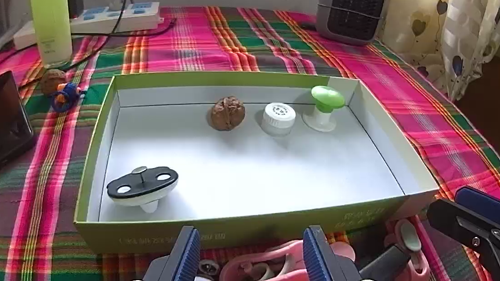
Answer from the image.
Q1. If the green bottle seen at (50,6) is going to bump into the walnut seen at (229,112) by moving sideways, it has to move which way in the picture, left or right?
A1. right

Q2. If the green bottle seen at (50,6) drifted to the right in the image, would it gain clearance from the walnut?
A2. no

